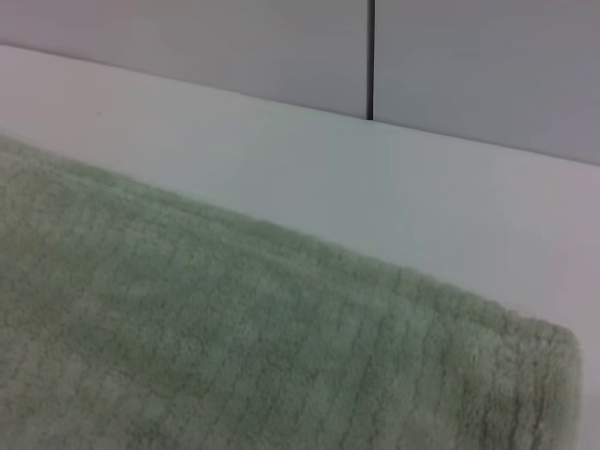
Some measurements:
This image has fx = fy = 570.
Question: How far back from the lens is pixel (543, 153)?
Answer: 254 millimeters

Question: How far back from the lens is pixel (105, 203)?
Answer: 251 millimeters

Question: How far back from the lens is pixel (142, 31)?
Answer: 291 millimeters

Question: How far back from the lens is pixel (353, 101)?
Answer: 271 millimeters

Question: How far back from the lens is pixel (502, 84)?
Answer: 235 millimeters

